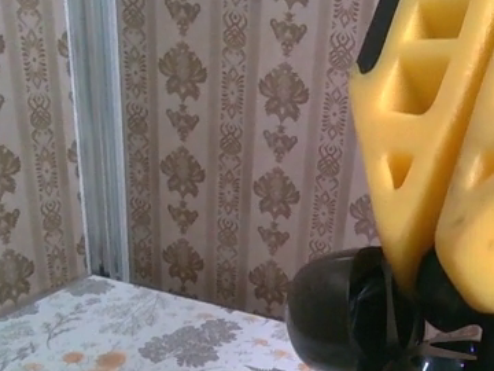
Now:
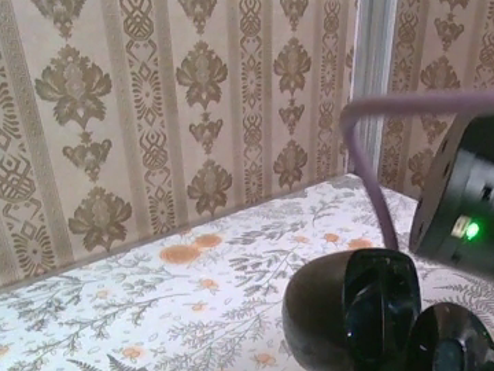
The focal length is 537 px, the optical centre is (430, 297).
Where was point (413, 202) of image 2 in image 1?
[172, 298]
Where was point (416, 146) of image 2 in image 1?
[168, 236]
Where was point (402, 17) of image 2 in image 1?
[129, 108]
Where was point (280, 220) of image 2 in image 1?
[2, 347]
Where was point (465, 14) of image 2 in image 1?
[198, 105]
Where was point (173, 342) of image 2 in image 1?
out of view
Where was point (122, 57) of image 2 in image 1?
out of view
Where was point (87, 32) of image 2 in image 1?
out of view
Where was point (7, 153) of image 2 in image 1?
out of view
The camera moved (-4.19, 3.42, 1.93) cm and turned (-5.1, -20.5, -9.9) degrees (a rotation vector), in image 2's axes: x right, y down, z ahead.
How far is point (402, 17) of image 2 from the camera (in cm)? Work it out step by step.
Match in image 1: (129, 108)
Lens distortion: small
With the camera's turn undone = (129, 108) rotated by (5.1, 20.5, 9.9) degrees = (377, 47)
Parallax in y = 47 − 17 = 30 px
Pixels from centre = 47 − 297 = -250 px
Depth = (focal length × move down − pixels from centre × move ahead) ÷ parallax = (537 × 3.42 − (-250) × 1.93) ÷ 30 = (1836.54 − (-482.5)) ÷ 30 = 2319.04 ÷ 30 = 77.3 cm
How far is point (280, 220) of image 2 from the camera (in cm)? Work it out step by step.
Match in image 1: (2, 347)
Lens distortion: too large to triangulate
Depth by eye ≈ 68.6 cm
